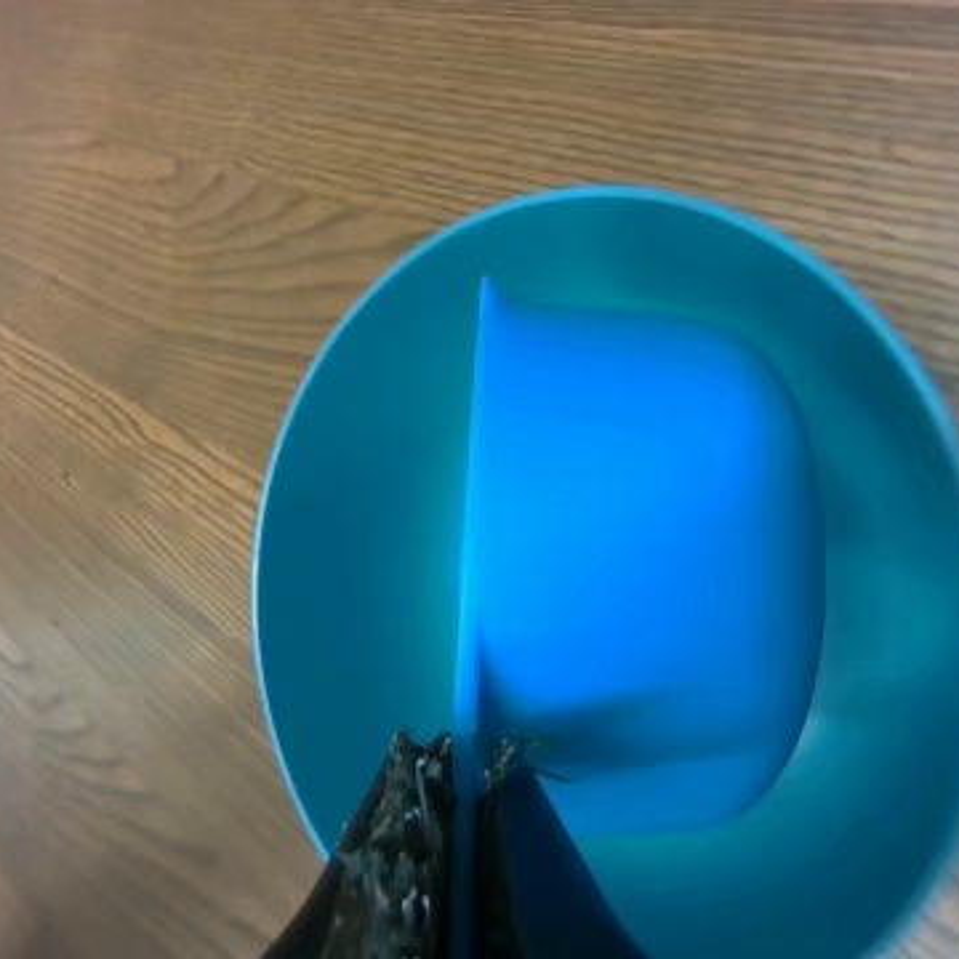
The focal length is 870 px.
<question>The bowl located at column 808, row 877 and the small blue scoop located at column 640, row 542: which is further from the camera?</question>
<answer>the bowl</answer>
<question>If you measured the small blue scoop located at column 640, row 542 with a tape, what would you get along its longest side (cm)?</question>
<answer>about 6.9 centimetres</answer>
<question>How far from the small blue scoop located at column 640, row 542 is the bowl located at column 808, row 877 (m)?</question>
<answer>about 0.107 metres</answer>
